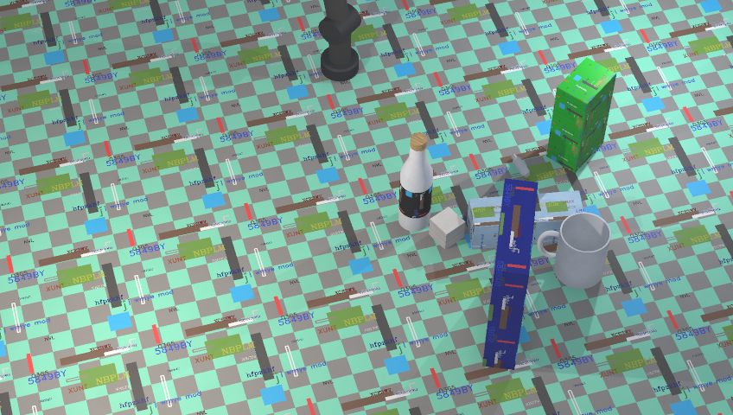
(1) Find the distance between the box at x=580, y=114 and the camera.
Solution: Close to 3.09 meters.
(2) From the camera, how far is the bottle at x=416, y=187?
Solution: The depth is 3.02 meters.
(3) Compute the norm of the vector from the plug at x=520, y=165 to the box at x=580, y=114.
Solution: approx 0.18 meters
(4) Is it more than 6.9 meters from the camera to the plug at x=520, y=165? Write 1 for yes and 0 for no.
Solution: 0
(5) I'd like the distance from the camera to the spot at pixel x=561, y=215.
Solution: That's 3.06 meters.
(6) How much distance separates the camera from the spot at pixel x=489, y=217?
Solution: It's 3.06 meters away.
